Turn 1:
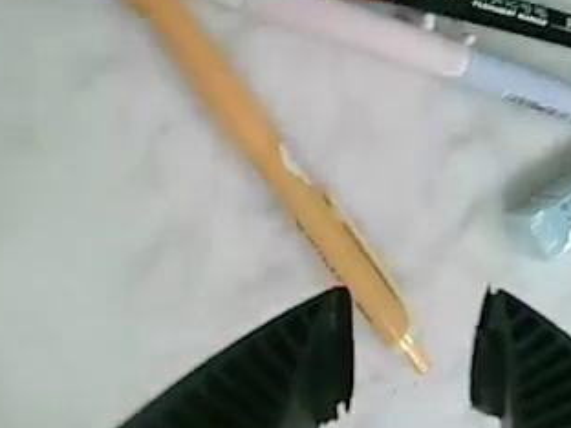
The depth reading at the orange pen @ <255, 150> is 23.1 centimetres.
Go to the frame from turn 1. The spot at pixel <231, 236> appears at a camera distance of 23.4 centimetres.
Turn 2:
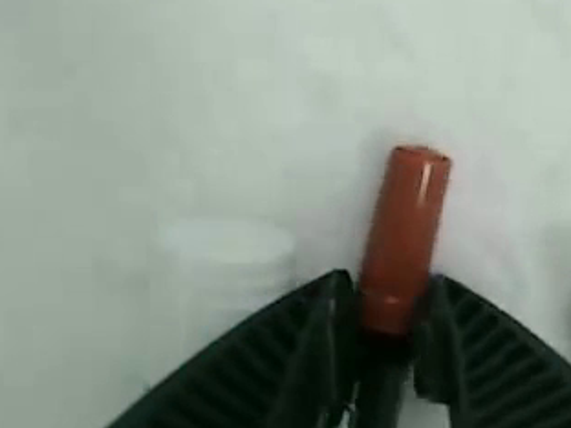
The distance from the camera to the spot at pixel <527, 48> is 12.4 centimetres.
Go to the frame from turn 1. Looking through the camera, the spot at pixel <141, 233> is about 23.1 centimetres away.
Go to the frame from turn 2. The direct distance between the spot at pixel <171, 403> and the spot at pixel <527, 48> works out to 7.3 centimetres.
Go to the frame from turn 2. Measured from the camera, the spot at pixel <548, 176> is 12.7 centimetres away.
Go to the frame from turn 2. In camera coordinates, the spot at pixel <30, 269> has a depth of 15.4 centimetres.
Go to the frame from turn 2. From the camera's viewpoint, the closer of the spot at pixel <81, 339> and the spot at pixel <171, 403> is the spot at pixel <171, 403>.
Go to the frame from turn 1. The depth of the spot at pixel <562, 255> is 24.9 centimetres.
